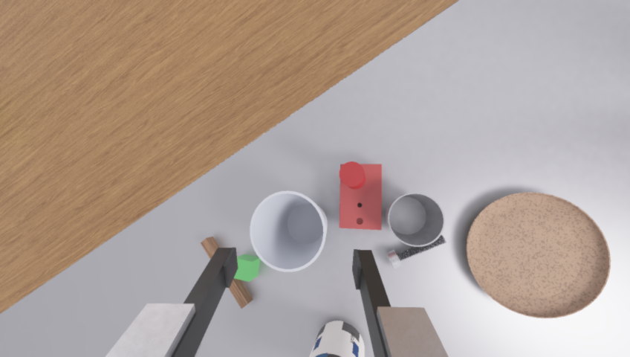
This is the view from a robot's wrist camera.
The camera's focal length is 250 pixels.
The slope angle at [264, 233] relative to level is 81 degrees.
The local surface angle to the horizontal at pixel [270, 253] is 81 degrees.
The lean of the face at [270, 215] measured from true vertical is 9 degrees.
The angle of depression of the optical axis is 77 degrees.
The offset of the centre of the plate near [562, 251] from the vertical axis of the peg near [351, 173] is 0.226m.
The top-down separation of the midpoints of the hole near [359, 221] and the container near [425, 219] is 0.062m.
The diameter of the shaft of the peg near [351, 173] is 0.026m.
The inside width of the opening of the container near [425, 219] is 0.055m.
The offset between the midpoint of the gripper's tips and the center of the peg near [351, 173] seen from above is 0.063m.
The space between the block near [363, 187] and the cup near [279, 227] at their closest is 0.016m.
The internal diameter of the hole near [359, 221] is 0.009m.
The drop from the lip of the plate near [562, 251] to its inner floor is 0.014m.
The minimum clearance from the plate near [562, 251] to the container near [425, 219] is 0.047m.
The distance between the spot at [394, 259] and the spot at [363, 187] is 0.101m.
